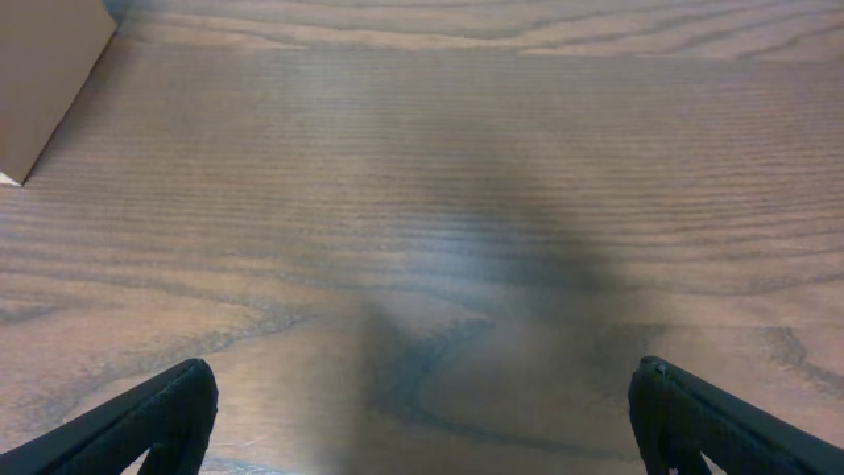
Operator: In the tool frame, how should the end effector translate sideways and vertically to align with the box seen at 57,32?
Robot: 0.208 m left and 0.076 m up
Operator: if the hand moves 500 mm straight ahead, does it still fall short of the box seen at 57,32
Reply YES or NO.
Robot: NO
